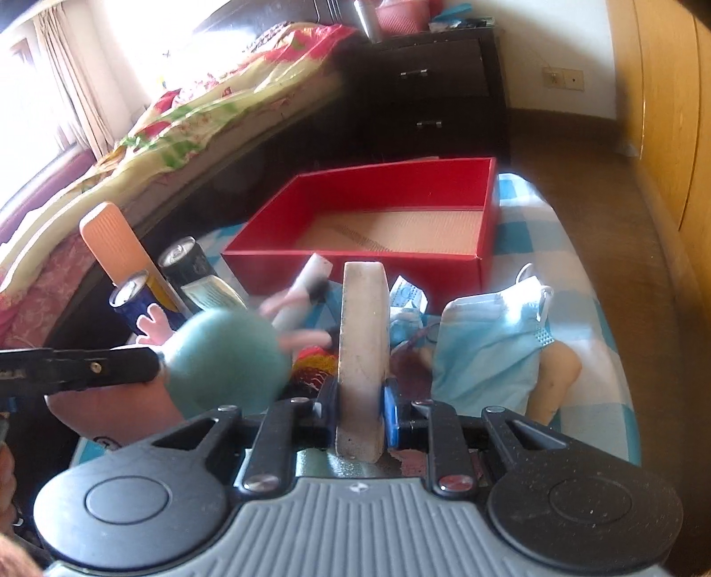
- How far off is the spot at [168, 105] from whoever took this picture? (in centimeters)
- Around 124.5 cm.
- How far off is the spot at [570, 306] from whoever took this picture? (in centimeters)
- Around 24.9 cm.
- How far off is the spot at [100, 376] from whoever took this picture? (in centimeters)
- Around 10.7 cm.
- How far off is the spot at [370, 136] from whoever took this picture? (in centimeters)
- Around 111.6 cm.
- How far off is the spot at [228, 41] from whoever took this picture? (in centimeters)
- Around 125.2 cm.
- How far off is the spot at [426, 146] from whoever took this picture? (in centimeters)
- Around 105.2 cm.
